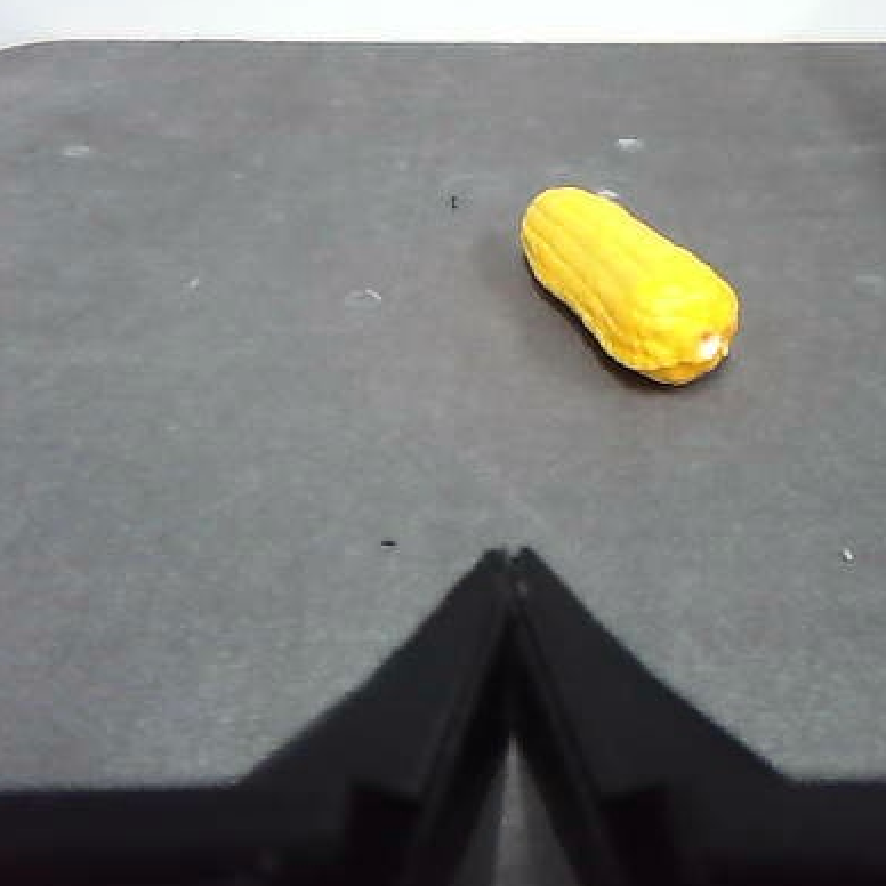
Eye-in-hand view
How distant is the yellow corn-like fruit at (651, 302) from the gripper fingertips? Reply in plain English.
Looks like 24.5cm.

